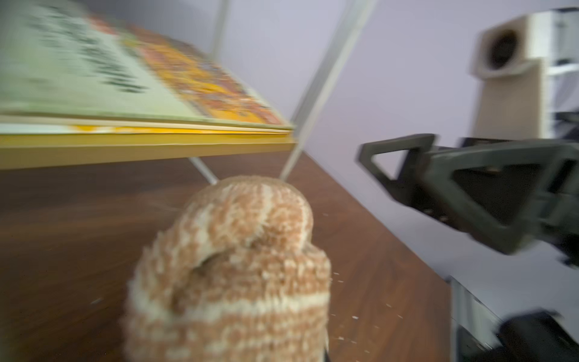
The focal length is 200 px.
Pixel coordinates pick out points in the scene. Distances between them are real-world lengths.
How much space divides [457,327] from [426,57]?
628 mm

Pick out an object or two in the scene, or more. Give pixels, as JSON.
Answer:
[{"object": "cloth", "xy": [231, 275]}]

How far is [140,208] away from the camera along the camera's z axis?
0.861 feet

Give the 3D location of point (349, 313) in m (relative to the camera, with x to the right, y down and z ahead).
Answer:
(0.092, 0.184, 0.300)

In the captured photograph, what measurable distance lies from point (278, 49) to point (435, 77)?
0.46 metres

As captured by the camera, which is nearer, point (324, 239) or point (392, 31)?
point (324, 239)

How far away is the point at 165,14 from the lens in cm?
39.1

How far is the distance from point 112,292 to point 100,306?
0.49 inches

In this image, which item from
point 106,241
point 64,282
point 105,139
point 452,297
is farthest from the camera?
point 452,297

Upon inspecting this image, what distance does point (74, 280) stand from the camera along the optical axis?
0.19 m

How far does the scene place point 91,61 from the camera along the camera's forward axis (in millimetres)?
144

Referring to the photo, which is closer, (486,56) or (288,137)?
(486,56)

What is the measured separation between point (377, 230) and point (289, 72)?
0.54m

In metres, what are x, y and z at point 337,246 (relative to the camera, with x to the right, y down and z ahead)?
(0.098, 0.122, 0.399)

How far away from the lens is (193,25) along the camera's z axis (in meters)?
0.43

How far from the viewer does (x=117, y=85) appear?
0.456ft

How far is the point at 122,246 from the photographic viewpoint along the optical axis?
22.3 cm

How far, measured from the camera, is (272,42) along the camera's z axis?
58.1cm
